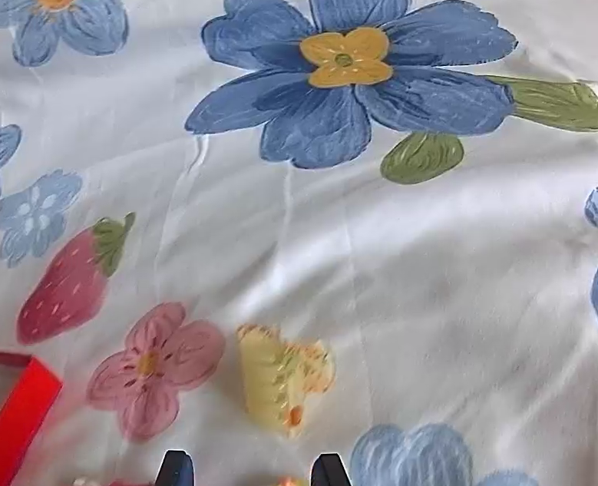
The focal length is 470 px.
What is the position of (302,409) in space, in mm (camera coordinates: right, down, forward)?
(2, 66, 180)

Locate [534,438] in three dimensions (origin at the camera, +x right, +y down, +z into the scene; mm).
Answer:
(87, 64, 144)

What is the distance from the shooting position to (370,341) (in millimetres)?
196

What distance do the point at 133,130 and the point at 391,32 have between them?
0.249m

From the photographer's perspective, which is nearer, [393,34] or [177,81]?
[393,34]

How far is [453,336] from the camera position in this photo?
0.603 ft

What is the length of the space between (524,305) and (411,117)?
0.594 ft

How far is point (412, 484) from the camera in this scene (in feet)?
0.482

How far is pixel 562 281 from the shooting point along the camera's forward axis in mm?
184

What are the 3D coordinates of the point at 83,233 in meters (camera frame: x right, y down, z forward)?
(-0.171, -0.013, 0.352)

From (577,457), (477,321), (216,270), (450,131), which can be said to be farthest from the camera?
(450,131)

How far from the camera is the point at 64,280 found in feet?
1.053

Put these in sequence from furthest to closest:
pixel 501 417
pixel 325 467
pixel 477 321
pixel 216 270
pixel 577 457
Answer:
pixel 216 270
pixel 477 321
pixel 501 417
pixel 577 457
pixel 325 467

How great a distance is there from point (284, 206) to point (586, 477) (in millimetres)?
209

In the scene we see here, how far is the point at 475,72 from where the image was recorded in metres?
0.337

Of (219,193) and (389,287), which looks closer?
(389,287)

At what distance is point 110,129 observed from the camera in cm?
43.4

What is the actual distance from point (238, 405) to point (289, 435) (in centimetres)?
3.0

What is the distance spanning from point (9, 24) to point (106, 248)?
0.305 m

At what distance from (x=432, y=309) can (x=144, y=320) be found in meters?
0.158

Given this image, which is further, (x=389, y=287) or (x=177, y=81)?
(x=177, y=81)

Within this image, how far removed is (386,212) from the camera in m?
0.246

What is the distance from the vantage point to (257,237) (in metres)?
0.263
